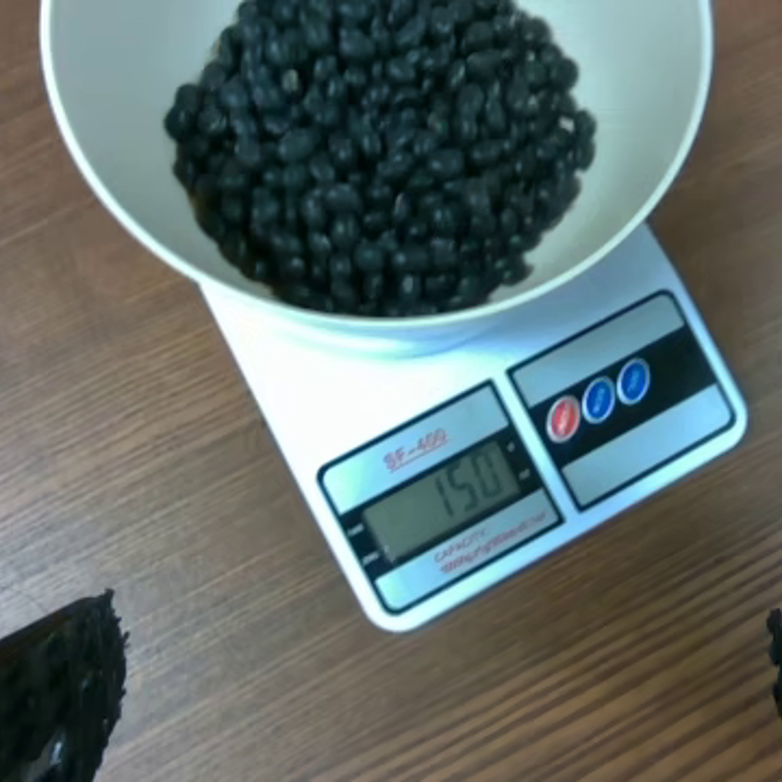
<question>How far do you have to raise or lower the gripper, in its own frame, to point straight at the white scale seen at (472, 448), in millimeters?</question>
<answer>down: 52 mm</answer>
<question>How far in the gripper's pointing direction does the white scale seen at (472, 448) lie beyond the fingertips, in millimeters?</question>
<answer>138 mm</answer>
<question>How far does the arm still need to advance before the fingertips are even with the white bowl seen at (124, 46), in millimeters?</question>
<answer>152 mm</answer>
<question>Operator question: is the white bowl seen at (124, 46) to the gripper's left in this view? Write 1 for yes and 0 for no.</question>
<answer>1</answer>
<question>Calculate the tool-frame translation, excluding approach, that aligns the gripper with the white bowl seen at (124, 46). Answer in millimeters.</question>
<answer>left: 98 mm; up: 73 mm</answer>
